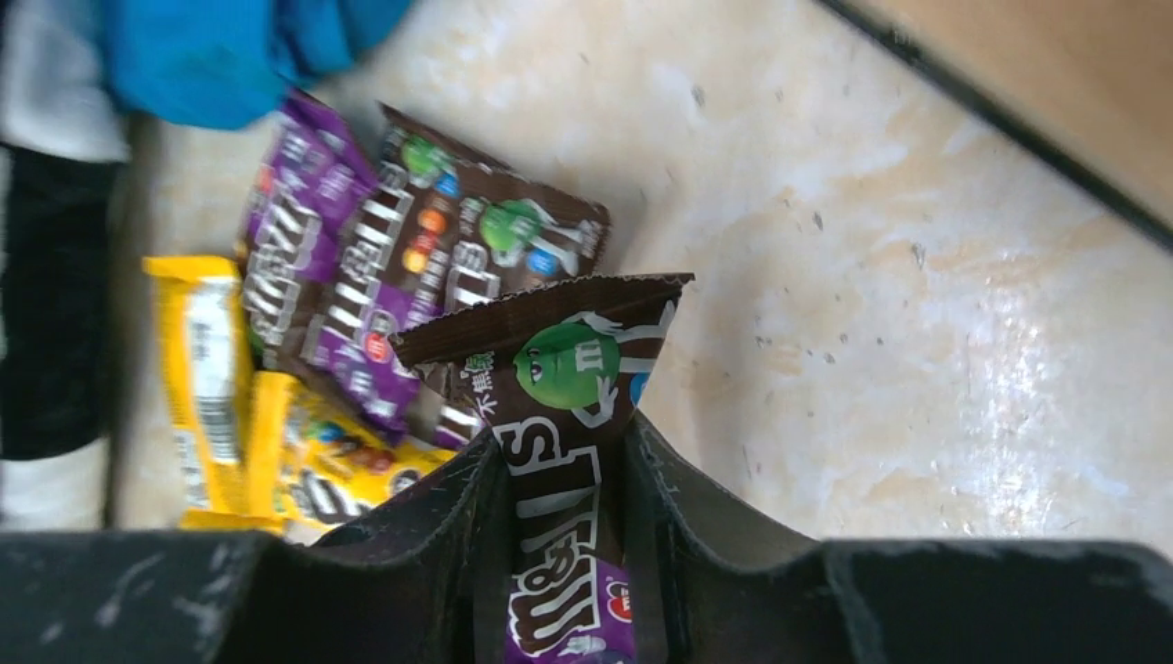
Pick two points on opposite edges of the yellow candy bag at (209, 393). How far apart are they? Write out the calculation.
Actual size ≈ 12.1 cm
Edge pixels: (189, 256), (227, 517)
Apparent size = sqrt((227 - 189)^2 + (517 - 256)^2) = 264 px
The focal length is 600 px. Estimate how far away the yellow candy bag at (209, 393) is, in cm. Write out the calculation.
Depth = focal length * actual size / apparent size = 600 * 12.1 / 264 = 27.5 cm
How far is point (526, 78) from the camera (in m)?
0.22
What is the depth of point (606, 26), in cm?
20.6
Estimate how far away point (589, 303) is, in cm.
11.9
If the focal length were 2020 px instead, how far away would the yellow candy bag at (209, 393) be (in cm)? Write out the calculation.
Depth = focal length * actual size / apparent size = 2020 * 12.1 / 264 = 92.6 cm
